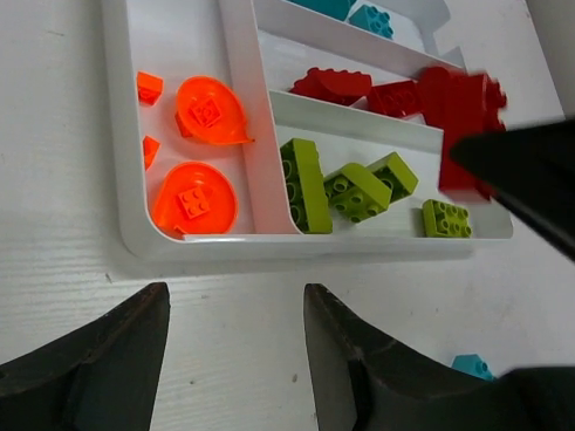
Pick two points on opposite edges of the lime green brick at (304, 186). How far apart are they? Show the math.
True size ≈ 6.3 cm
Edges: (294, 138), (315, 233)
Apparent size = √((315 - 294)² + (233 - 138)²) = 97 px
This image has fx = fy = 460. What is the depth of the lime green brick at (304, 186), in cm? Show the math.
Distance = focal length · true size / apparent size = 460 · 6.3 / 97 = 29.9 cm
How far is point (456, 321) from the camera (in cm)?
39.3
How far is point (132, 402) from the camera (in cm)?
10.6
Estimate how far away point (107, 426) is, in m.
0.088
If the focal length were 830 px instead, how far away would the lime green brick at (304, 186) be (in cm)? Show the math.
Distance = focal length · true size / apparent size = 830 · 6.3 / 97 = 53.9 cm
